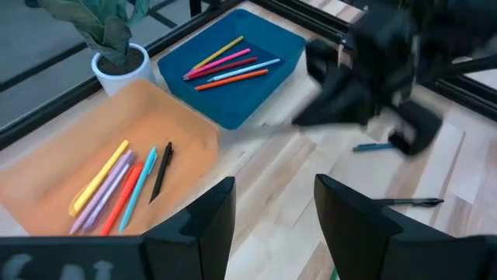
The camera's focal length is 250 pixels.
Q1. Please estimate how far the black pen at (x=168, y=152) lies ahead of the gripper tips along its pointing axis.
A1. About 11.6 inches.

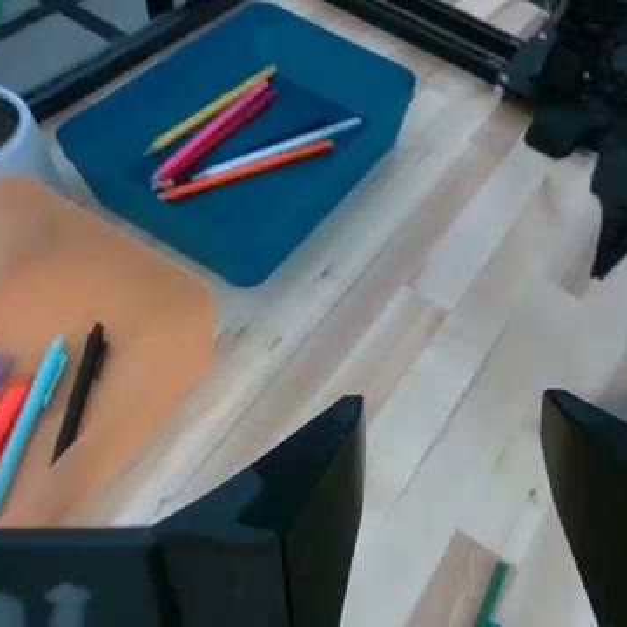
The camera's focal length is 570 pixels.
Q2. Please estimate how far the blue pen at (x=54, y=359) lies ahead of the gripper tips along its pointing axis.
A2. About 10.0 inches.

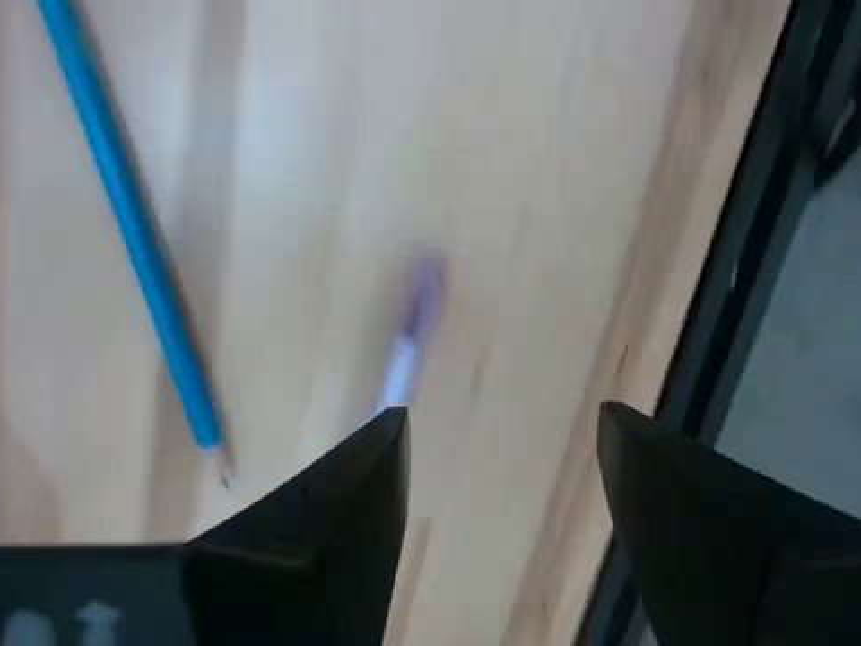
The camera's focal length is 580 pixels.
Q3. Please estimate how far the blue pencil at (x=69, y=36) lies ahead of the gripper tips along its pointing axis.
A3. About 2.2 inches.

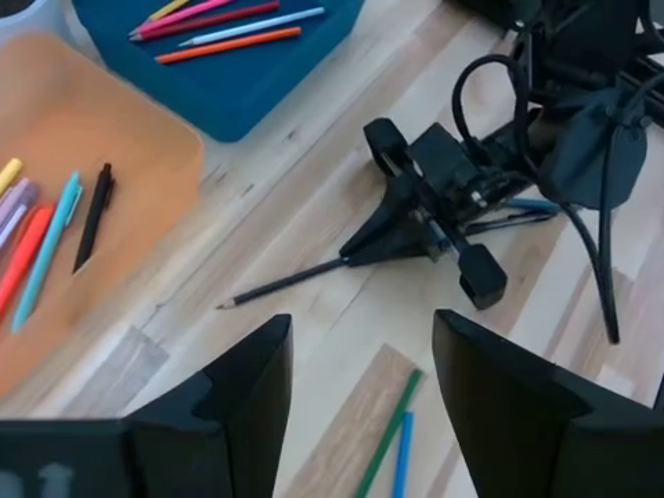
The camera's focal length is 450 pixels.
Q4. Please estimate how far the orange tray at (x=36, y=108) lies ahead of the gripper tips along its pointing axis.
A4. About 12.9 inches.

